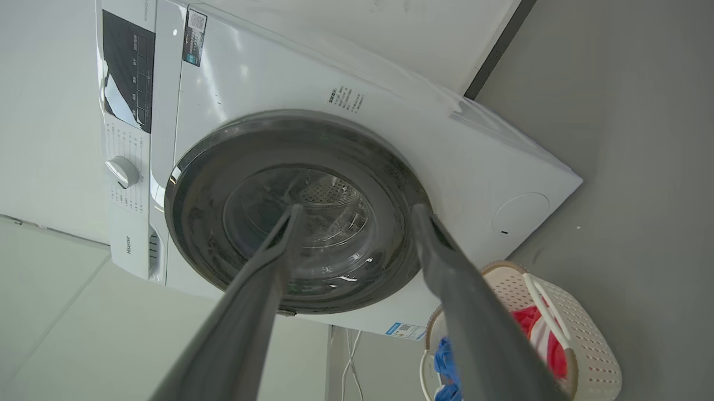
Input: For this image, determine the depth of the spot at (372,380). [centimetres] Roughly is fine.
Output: 109 centimetres
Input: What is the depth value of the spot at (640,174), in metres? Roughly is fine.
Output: 0.45 metres
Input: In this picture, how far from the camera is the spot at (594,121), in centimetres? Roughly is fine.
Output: 56 centimetres
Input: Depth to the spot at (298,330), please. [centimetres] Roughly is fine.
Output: 148 centimetres
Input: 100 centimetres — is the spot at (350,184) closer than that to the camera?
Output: yes
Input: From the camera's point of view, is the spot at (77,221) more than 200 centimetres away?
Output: no
